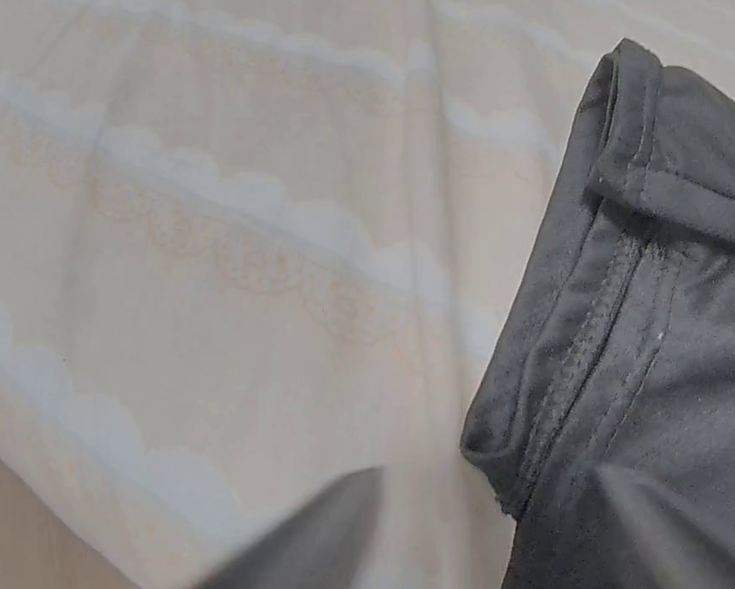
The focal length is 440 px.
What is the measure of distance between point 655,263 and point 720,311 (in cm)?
2.5

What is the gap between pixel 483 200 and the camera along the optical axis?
13.1cm

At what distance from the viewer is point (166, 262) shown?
4.84 inches

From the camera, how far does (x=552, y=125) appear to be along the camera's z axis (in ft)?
0.489

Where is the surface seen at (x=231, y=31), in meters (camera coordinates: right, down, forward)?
(-0.067, -0.116, 0.184)

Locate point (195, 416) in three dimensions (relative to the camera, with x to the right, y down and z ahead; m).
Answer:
(-0.041, 0.028, 0.104)

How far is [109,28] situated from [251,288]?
0.561ft

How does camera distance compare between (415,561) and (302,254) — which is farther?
(302,254)

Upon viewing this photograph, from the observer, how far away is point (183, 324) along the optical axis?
0.374 ft

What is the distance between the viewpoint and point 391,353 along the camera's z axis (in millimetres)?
107

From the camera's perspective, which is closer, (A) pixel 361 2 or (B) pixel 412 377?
(B) pixel 412 377

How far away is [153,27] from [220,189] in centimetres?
12.1

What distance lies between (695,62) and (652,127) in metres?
0.130

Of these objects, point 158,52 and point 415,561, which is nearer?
point 415,561

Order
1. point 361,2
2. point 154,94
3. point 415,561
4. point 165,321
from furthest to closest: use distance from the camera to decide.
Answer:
1. point 361,2
2. point 154,94
3. point 165,321
4. point 415,561

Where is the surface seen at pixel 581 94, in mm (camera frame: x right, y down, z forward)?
(87, -85, 159)

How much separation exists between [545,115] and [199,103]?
130 millimetres

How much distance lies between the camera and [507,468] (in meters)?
0.092

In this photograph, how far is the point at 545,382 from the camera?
0.332 ft

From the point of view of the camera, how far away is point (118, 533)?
0.097m

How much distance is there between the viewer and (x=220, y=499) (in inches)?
3.77

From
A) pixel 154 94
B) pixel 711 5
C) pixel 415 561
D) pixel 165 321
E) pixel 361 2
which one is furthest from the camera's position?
pixel 711 5

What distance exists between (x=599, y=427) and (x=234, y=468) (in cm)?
8.5
